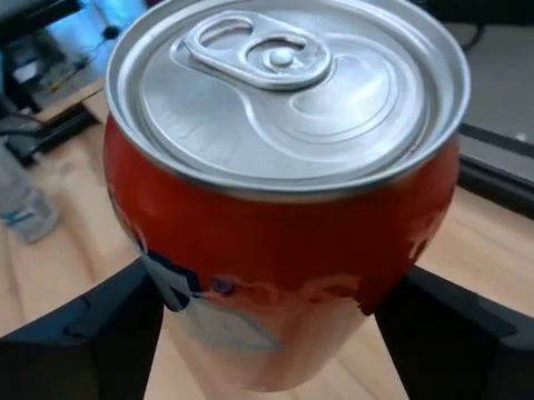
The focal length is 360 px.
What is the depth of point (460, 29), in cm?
196.1
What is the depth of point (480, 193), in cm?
31.8
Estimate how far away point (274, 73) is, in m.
0.057
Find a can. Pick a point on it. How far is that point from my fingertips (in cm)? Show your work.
Where the fingertips would meet: pixel (272, 263), depth ≈ 10.9 cm
Can: pixel (288, 100), depth ≈ 5.6 cm
Ahead = object depth − fingertip depth = 5.6 − 10.9 = -5.3 cm
Right of the fingertips ≈ -0.3 cm
Down from the fingertips ≈ -3.4 cm
Straight-line distance = √(ahead² + right² + down²) = √((-5.3)² + (-0.3)² + (-3.4)²) = 6.3 cm
